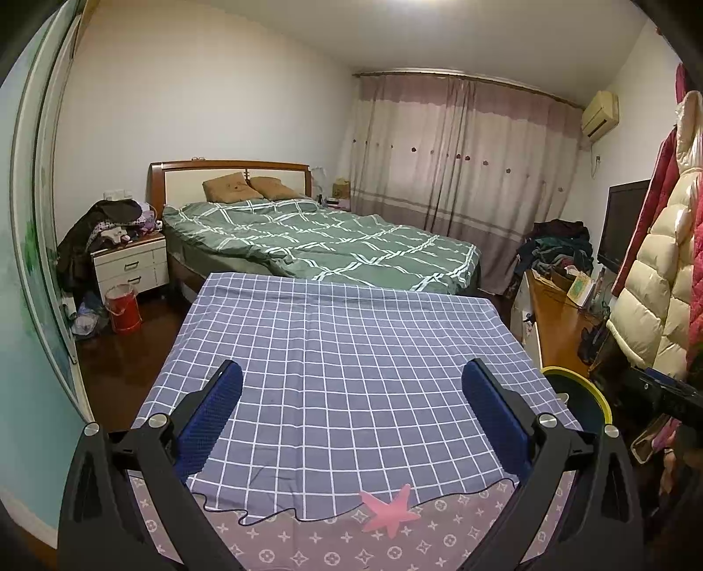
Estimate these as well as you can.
**Question:** between the spot at pixel column 347, row 124 and the spot at pixel column 436, row 344 which is further from camera
Reply in plain English.
**Answer:** The spot at pixel column 347, row 124.

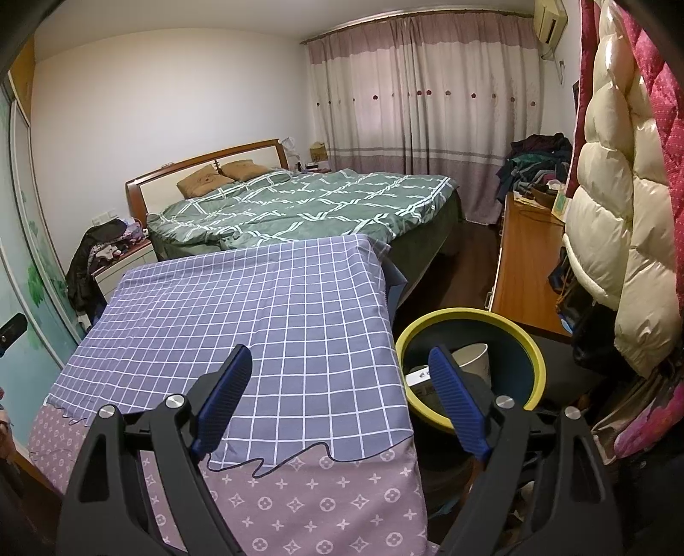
**Question:** between the spot at pixel column 372, row 188 and the spot at pixel column 475, row 164 which is further from camera
Reply in plain English.
**Answer:** The spot at pixel column 475, row 164.

